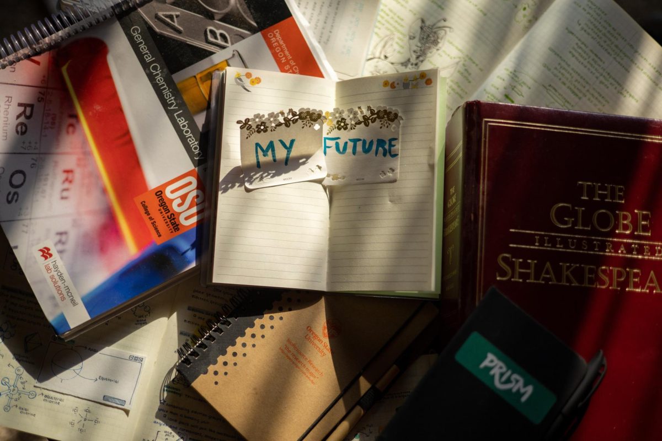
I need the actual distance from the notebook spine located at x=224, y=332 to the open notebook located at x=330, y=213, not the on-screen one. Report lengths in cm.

approximately 15.7 cm

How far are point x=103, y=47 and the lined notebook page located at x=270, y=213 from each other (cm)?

approximately 23.9 cm

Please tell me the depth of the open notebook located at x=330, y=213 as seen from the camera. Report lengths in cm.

approximately 71.6 cm

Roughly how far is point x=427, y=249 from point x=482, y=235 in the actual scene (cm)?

approximately 5.4 cm

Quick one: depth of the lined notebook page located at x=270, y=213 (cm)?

approximately 70.2 cm

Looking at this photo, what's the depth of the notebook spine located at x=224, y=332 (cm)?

approximately 71.3 cm

